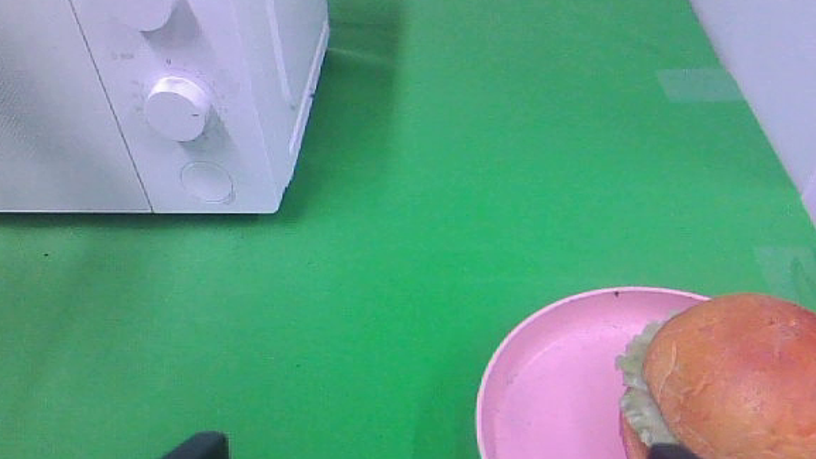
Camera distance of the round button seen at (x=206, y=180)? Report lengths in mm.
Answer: 493 millimeters
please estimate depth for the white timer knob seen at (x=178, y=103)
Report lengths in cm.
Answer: 43.4 centimeters
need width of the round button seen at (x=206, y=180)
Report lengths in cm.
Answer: 3.4 centimeters
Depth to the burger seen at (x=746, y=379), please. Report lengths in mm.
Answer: 322 millimeters
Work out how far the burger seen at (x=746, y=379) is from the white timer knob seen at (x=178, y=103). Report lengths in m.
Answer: 0.355 meters
